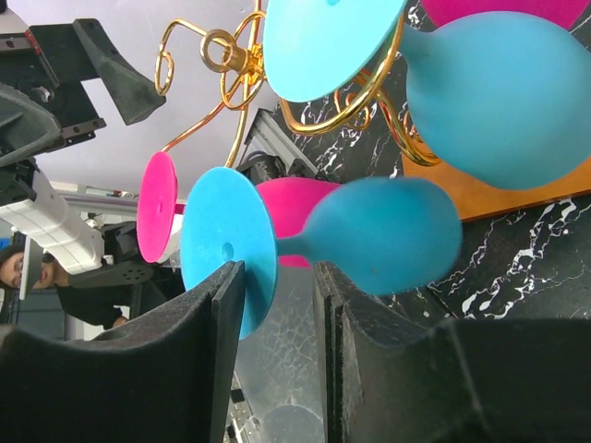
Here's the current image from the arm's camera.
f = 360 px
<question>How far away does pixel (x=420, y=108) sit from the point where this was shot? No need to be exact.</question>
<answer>I'd say 7 in.</answer>
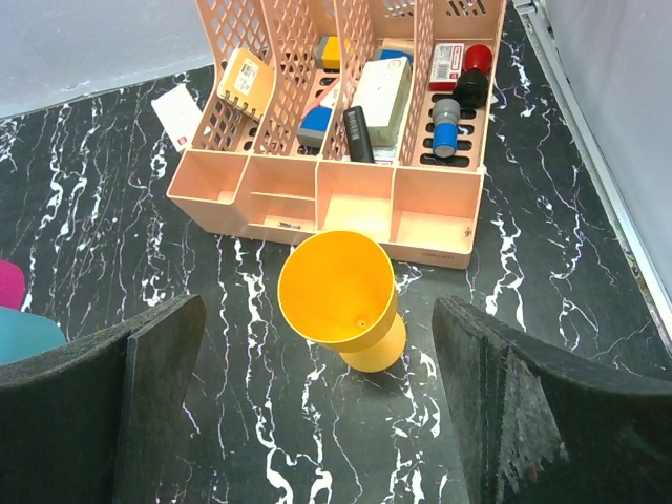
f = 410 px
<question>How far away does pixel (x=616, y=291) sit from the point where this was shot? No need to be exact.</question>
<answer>I'd say 16 in.</answer>
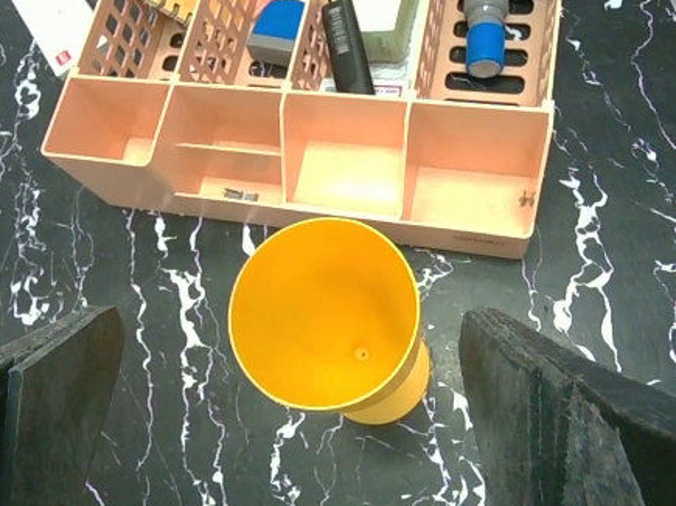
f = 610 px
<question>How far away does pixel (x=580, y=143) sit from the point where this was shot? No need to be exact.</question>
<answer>I'd say 17 in.</answer>
